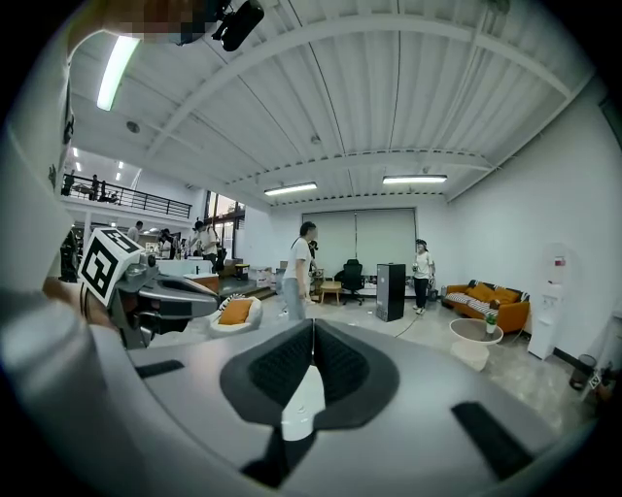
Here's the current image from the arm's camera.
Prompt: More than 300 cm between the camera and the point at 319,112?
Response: Nope.

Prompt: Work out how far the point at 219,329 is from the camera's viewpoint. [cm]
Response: About 169.7 cm from the camera.

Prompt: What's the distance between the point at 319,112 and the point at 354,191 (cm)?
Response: Close to 270.0 cm.

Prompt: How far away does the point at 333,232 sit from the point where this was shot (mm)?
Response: I'd say 4681 mm.

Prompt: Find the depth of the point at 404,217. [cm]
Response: Close to 400.5 cm.

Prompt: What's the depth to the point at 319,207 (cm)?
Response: I'd estimate 467.9 cm.

